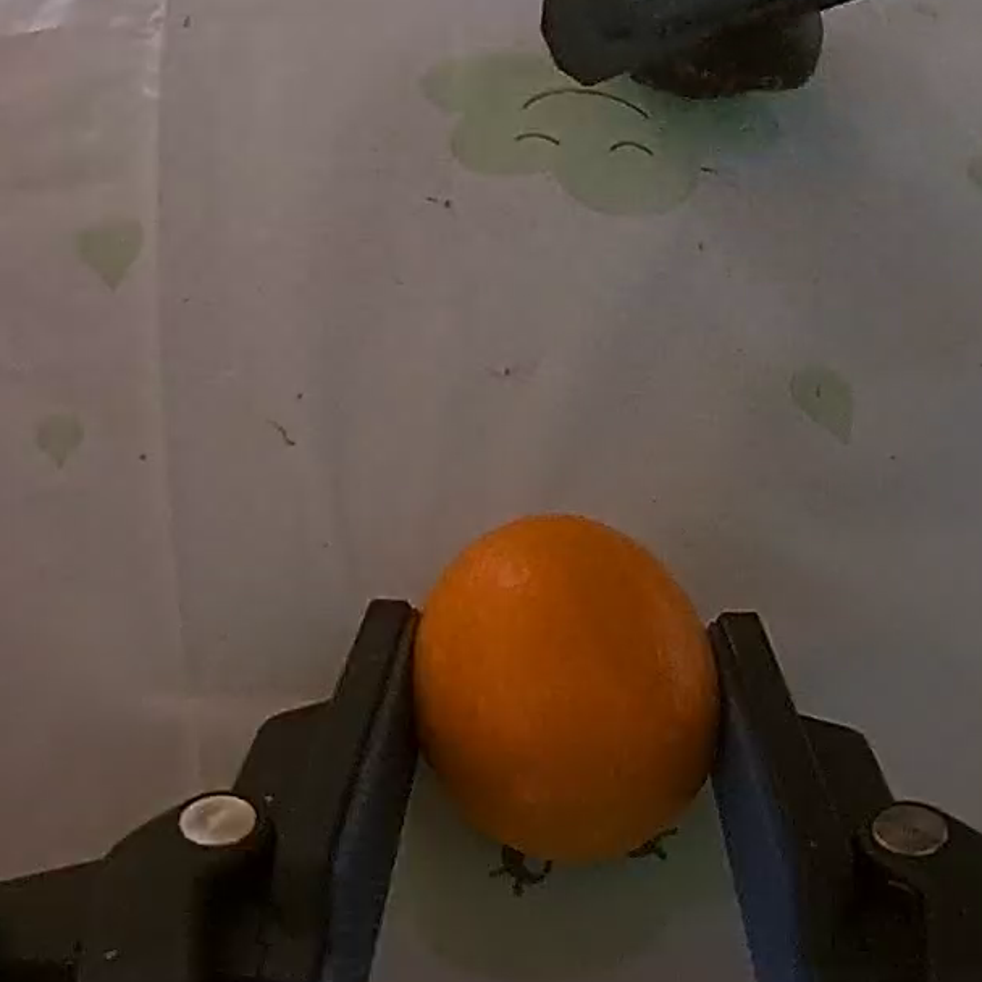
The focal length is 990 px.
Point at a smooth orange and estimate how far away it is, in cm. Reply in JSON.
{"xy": [561, 659], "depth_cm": 9.8}
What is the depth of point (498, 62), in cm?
18.9
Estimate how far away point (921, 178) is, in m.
0.194
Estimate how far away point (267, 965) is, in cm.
6.2
